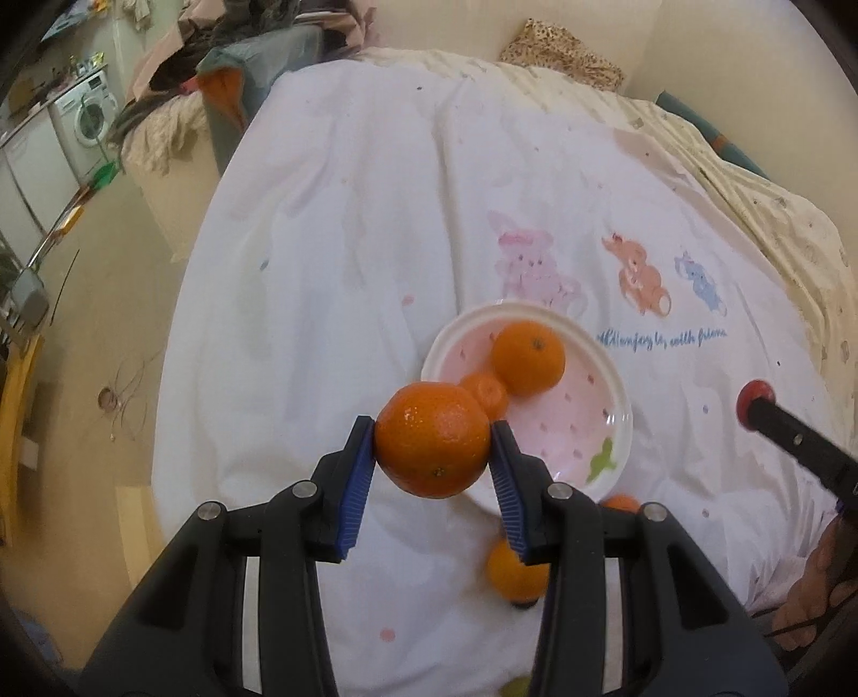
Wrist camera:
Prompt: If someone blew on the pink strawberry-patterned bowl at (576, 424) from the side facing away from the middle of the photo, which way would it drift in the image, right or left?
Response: left

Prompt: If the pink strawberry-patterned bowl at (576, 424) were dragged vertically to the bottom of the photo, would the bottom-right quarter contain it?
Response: yes

